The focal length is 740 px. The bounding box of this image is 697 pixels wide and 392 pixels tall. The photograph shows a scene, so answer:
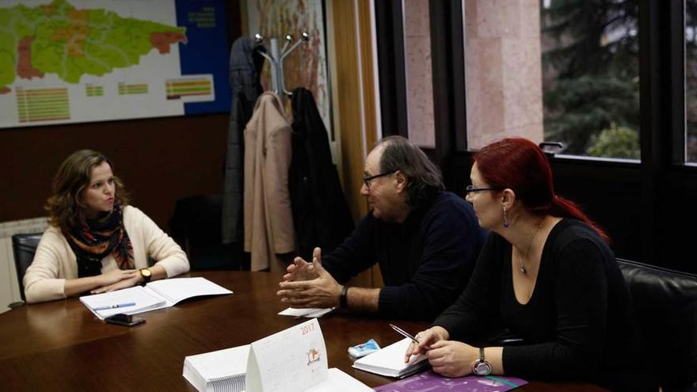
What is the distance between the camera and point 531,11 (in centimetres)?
379

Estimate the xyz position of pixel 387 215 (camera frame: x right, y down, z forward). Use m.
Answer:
(0.13, 0.06, 2.49)

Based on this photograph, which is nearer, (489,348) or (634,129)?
(489,348)

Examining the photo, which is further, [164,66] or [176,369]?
[164,66]

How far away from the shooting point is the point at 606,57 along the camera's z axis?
3371 millimetres

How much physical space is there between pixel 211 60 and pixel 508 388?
3.96 m

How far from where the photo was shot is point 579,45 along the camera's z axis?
3588 mm

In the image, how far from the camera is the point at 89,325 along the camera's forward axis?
7.55 feet

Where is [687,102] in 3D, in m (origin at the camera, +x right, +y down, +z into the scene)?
(1.22, -0.34, 2.65)

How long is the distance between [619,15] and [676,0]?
1.81 feet

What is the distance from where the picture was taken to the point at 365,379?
5.48 ft

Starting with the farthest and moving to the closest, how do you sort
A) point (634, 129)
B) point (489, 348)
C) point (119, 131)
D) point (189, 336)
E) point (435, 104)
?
point (119, 131) → point (435, 104) → point (634, 129) → point (189, 336) → point (489, 348)

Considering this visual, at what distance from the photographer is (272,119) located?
4.03m

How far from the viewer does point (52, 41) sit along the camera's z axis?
4.56 metres

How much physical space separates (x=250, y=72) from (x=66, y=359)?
8.69ft

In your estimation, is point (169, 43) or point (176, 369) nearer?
point (176, 369)

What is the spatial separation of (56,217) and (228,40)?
8.31 ft

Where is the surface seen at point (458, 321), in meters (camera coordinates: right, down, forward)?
(0.29, 0.34, 1.98)

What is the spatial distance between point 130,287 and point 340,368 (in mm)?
1270

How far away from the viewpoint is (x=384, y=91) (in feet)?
13.3

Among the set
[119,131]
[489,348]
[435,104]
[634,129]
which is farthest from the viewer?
[119,131]

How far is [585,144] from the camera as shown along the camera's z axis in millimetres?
3367

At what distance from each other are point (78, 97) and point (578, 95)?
303 centimetres
